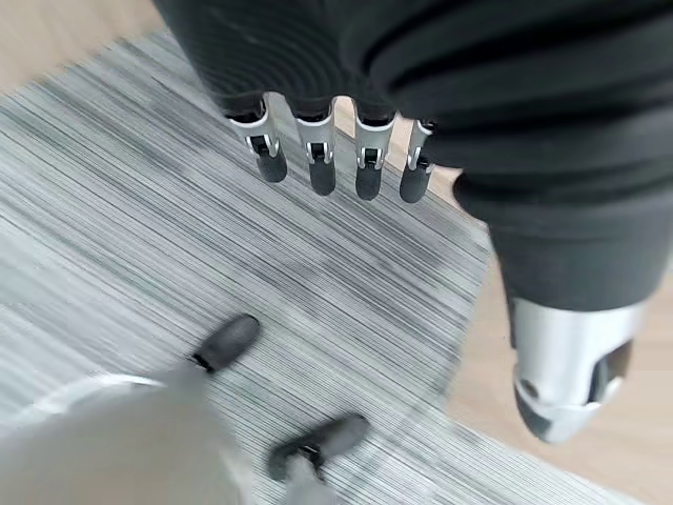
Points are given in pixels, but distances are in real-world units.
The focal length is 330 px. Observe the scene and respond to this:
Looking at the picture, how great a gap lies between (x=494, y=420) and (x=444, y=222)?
1.349ft

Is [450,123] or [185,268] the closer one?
[450,123]

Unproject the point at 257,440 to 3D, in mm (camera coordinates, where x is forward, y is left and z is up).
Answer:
(570, 149, -293)

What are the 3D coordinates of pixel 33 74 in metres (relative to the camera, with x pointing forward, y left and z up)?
(0.582, 0.558, 0.356)

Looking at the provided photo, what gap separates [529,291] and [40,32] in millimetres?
819

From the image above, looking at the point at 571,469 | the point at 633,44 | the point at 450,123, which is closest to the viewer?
the point at 633,44

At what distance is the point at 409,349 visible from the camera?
65.4 centimetres

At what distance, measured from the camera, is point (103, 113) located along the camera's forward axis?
610 millimetres

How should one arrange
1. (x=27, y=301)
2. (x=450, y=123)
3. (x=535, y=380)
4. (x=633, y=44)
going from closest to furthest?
1. (x=633, y=44)
2. (x=450, y=123)
3. (x=535, y=380)
4. (x=27, y=301)

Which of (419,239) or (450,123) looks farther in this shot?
(419,239)

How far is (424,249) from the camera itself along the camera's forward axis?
0.701 m

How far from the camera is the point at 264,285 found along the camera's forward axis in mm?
616

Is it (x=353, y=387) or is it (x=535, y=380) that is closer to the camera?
(x=535, y=380)

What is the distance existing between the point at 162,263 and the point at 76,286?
0.446 ft

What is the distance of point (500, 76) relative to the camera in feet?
0.160

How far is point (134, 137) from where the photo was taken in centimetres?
61.4

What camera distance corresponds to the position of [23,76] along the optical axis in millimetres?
575

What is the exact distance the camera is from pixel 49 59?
0.582 metres

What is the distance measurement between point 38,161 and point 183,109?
0.863 feet

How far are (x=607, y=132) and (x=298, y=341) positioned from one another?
59.8 cm

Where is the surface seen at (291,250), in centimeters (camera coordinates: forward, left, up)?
(63.9, 10.0, 4.1)

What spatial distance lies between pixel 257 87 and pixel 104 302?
0.616 metres

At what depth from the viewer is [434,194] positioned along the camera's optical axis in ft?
2.324
